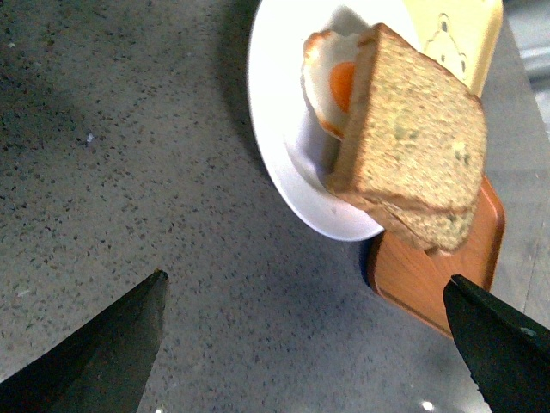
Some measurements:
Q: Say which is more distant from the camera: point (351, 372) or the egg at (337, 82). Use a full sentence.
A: Comparing how far point (351, 372) and the egg at (337, 82) are from the camera, the farther is point (351, 372).
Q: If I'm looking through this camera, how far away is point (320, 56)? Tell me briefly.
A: Looking through the camera, point (320, 56) is about 246 millimetres away.
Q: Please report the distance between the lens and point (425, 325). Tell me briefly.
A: The distance between the lens and point (425, 325) is 387 millimetres.
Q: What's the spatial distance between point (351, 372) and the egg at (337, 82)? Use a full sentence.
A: Taking depth into account, point (351, 372) and the egg at (337, 82) are 244 millimetres apart.
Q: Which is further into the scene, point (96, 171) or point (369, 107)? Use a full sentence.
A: In terms of distance to the camera, between point (96, 171) and point (369, 107) the larger belongs to point (369, 107).
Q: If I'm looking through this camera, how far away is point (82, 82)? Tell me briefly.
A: The range from the camera to point (82, 82) is 159 millimetres.
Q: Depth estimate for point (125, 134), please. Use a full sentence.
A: The distance between the camera and point (125, 134) comes out to 173 millimetres.
